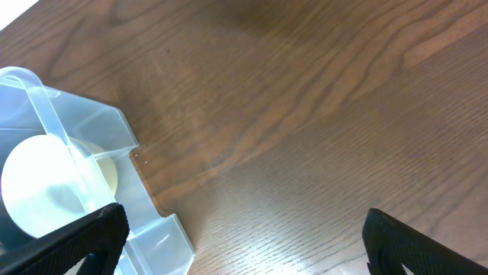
* **tool tip to the container located at (41, 111):** 212 mm
